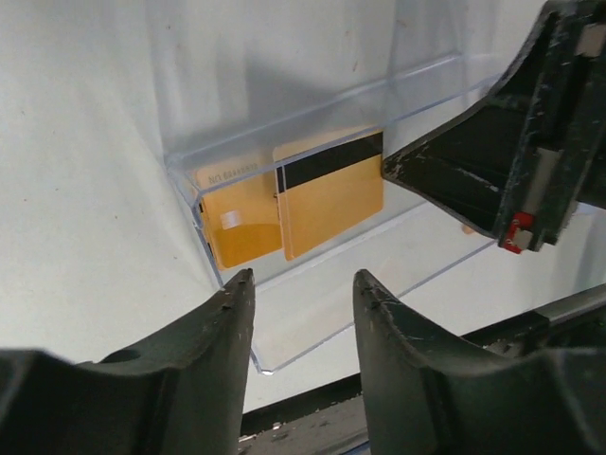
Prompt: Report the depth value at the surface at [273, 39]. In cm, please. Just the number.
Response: 19.8

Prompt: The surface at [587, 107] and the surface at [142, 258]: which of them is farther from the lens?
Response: surface at [142, 258]

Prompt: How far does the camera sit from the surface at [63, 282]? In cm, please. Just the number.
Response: 19.3

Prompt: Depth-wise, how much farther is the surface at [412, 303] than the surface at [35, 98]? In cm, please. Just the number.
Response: 15.1

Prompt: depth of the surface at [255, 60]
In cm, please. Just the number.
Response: 19.8

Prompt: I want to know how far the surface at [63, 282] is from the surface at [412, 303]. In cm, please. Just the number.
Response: 23.5

